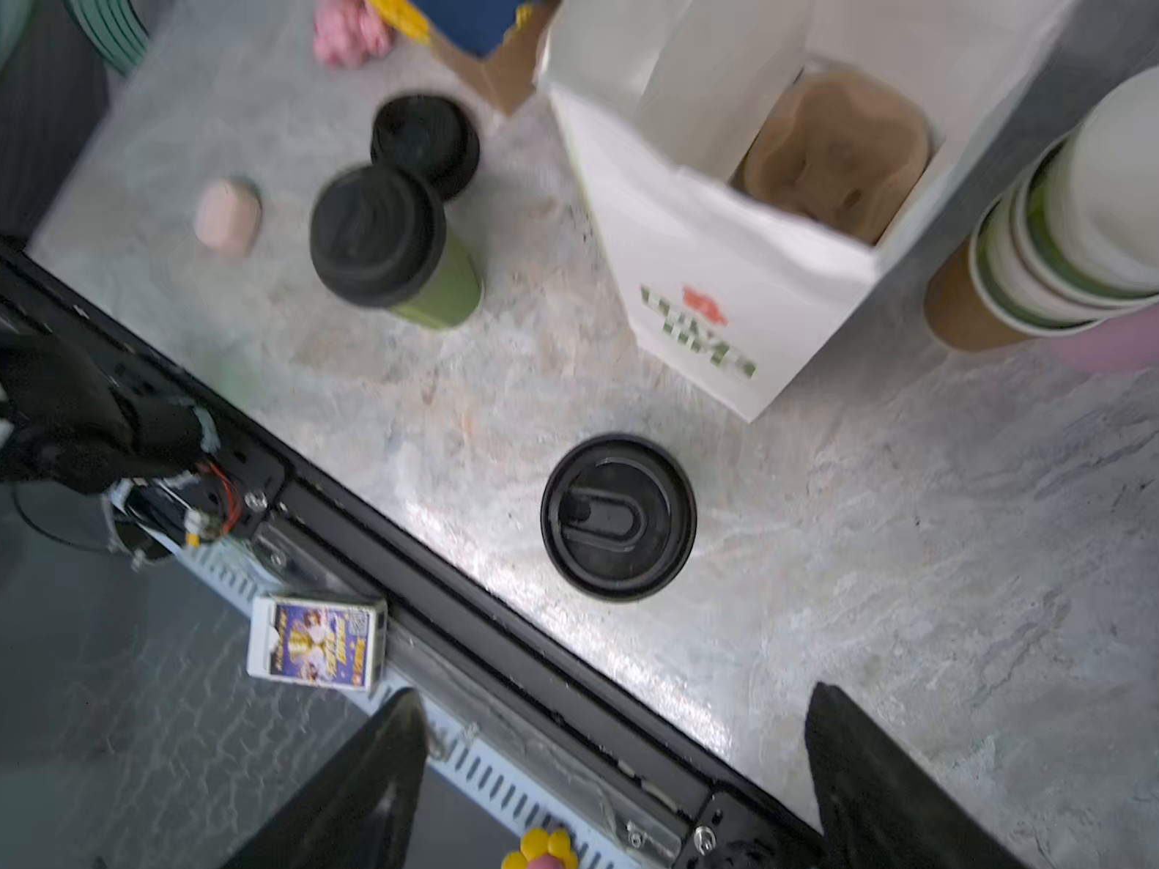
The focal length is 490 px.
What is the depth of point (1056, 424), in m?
0.35
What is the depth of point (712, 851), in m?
0.35
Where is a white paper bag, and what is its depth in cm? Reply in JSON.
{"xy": [664, 78], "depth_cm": 21.2}
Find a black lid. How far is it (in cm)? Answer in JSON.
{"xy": [616, 505], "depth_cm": 26.7}
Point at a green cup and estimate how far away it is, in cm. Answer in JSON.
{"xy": [391, 261], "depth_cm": 29.8}
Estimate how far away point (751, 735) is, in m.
0.36
